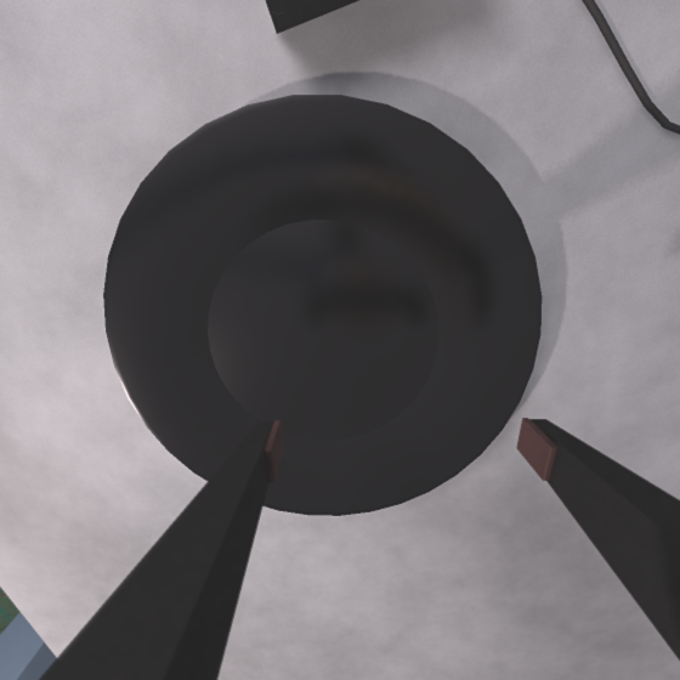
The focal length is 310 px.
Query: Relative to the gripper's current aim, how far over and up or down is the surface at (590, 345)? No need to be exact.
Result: Shift it 137 mm right and 3 mm up.
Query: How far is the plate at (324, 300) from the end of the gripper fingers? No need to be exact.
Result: Around 98 mm, I'd say.
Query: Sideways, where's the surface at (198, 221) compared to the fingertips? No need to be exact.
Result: Looks like 99 mm left.
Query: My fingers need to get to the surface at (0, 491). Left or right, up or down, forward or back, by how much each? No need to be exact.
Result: Travel 288 mm left, 120 mm down and 92 mm forward.
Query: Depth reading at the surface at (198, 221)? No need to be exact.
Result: Close to 168 mm.
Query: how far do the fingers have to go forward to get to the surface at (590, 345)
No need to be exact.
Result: Still 89 mm.
